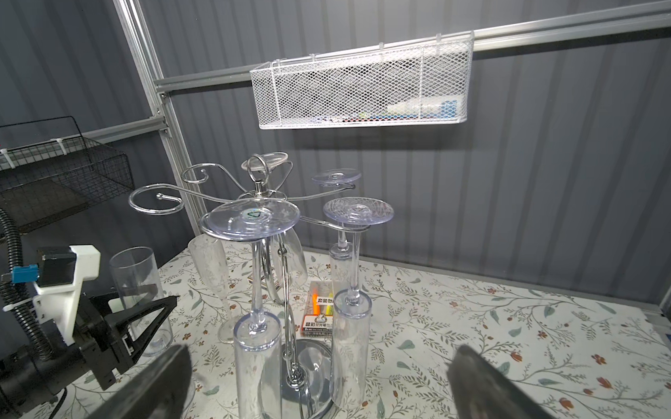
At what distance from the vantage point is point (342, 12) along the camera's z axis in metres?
0.521

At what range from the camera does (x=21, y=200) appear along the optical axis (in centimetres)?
49.8

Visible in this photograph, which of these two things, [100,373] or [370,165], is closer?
[100,373]

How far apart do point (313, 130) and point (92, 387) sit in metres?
0.659

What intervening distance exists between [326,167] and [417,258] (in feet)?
1.065

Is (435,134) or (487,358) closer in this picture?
(487,358)

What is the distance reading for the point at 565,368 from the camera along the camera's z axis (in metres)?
0.439

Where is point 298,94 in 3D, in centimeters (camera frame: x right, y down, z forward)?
(-7.0, -20.0, 48.9)

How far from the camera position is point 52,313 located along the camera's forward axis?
0.827 feet

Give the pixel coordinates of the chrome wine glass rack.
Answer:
[287, 412]

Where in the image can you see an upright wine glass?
[134, 280]

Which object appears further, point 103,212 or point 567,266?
point 103,212

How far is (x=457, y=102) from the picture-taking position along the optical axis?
424 millimetres

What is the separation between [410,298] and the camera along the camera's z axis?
0.589 metres

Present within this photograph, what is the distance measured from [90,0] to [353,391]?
0.971 meters

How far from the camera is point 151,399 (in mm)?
67

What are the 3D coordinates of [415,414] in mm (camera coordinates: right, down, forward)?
(116, 281, 398)

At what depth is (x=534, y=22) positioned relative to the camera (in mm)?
424

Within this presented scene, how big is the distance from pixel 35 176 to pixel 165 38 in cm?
44.4
